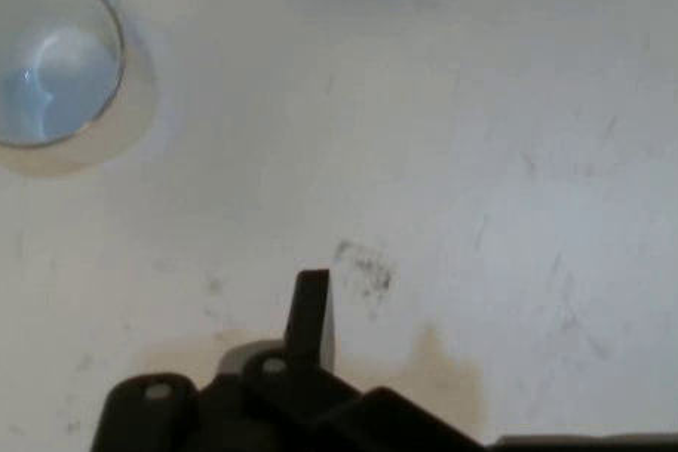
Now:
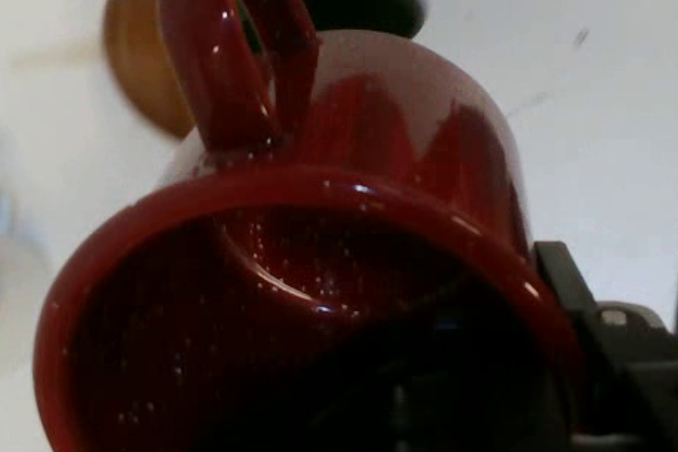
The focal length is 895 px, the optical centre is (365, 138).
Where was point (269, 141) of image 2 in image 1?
out of view
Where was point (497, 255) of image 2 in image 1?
moved
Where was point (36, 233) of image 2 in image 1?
[141, 22]
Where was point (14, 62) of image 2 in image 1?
out of view
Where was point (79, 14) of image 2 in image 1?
out of view
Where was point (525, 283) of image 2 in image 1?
moved
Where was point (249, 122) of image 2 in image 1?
moved
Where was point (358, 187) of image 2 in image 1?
out of view
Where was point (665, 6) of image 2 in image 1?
out of view
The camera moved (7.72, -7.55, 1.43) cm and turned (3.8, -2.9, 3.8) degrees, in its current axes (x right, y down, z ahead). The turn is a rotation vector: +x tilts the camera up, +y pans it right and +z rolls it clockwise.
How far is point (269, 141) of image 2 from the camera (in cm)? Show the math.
In image 1: out of view, so can't triangulate
Estimated depth ≈ 12.9 cm
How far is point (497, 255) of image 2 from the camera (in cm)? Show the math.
In image 1: it moved, so can't triangulate
Estimated depth ≈ 12.4 cm
